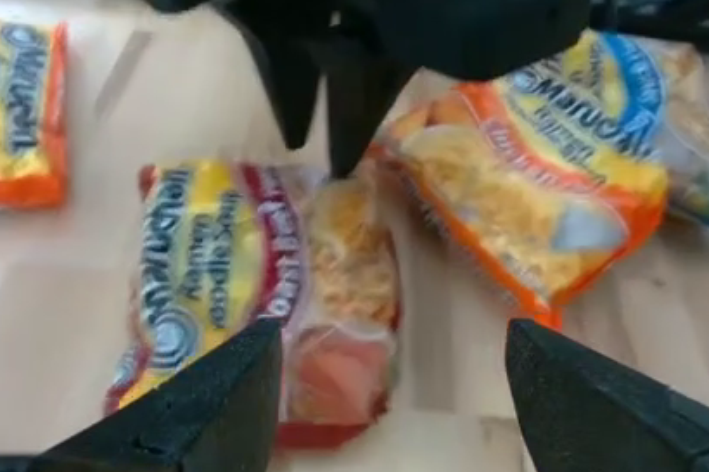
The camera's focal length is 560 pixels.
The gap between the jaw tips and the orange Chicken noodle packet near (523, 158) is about 17.6 centimeters.
